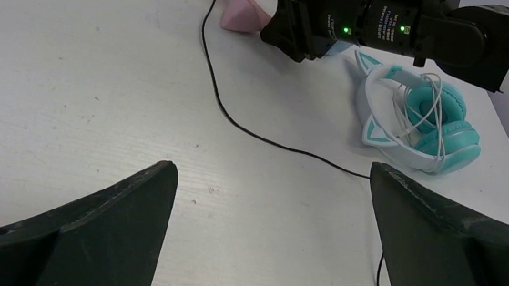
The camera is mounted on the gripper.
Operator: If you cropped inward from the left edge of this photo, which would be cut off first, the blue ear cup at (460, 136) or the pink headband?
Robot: The pink headband
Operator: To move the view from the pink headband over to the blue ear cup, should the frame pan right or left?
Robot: Right
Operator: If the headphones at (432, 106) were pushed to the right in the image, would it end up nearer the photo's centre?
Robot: No
